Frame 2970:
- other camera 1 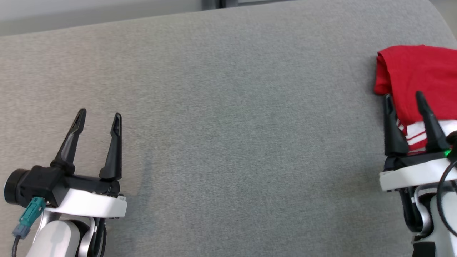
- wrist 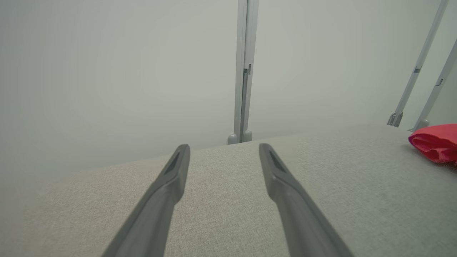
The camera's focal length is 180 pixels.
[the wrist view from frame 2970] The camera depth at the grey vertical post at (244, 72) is 63.3 centimeters.
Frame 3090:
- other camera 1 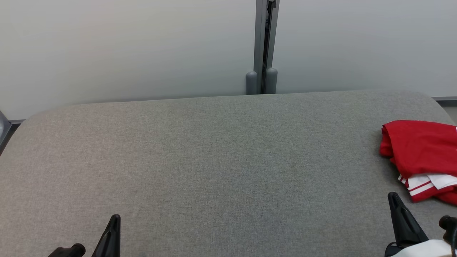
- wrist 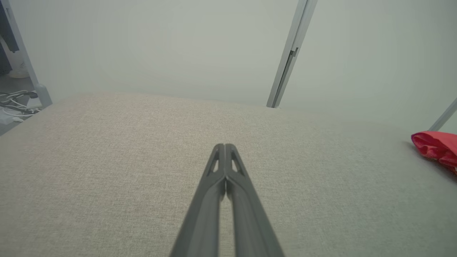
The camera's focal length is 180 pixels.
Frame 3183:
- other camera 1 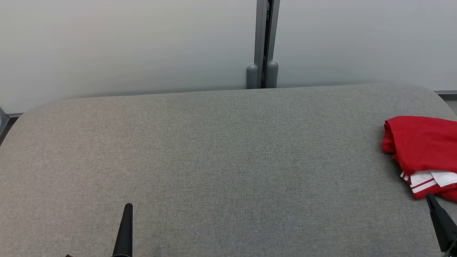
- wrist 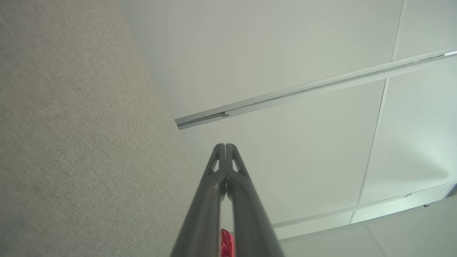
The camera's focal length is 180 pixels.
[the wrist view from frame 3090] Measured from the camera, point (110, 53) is 63.9 centimeters away.
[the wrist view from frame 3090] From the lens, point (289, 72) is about 75.7 centimeters away.
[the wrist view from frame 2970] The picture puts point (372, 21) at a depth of 70.0 centimeters.
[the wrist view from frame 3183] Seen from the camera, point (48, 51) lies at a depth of 15.7 centimeters.
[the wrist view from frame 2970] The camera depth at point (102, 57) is 46.2 centimeters.
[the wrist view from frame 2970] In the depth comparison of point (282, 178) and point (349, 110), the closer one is point (282, 178).
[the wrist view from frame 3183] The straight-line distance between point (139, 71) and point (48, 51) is 17.2 centimeters.
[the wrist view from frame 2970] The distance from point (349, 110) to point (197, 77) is 79.2 centimeters.
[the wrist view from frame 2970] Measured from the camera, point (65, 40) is 41.8 centimeters away.
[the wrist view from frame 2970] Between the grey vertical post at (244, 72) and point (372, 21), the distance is 61.1 centimeters.
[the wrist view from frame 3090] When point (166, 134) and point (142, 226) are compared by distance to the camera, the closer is point (142, 226).
